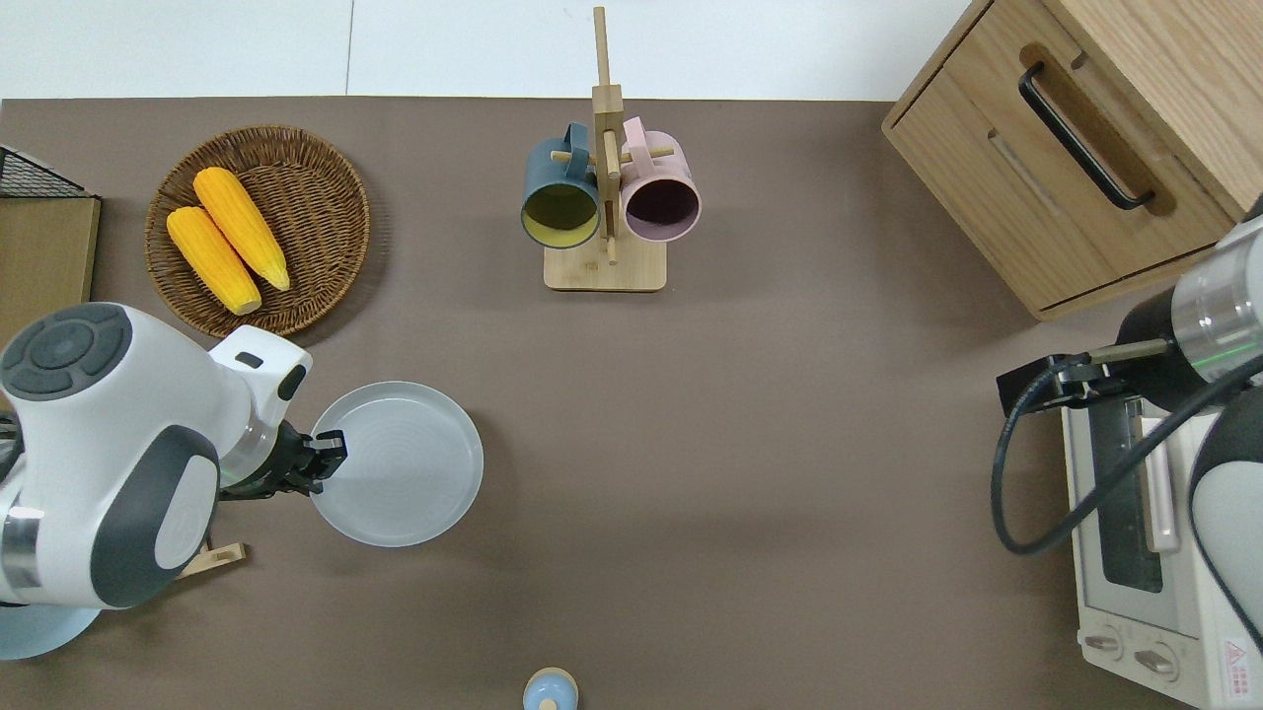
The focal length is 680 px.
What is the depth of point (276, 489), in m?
0.639
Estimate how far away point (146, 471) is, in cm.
39.7
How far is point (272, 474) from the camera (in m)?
0.567
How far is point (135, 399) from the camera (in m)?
0.394
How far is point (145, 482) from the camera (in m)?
0.395
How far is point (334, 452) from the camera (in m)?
0.635
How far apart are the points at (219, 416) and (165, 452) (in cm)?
6.6
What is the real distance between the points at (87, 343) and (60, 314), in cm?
3.3
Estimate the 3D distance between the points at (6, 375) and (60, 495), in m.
0.072
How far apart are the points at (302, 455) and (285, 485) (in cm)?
6.2
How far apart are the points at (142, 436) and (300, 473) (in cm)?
23.5
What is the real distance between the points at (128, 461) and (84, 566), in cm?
5.9
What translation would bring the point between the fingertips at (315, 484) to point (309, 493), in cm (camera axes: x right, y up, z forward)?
0.1, -0.6, -1.6
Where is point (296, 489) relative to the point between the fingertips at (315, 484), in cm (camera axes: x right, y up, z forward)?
-0.1, 0.2, -3.8
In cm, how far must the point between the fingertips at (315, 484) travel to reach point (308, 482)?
4.8
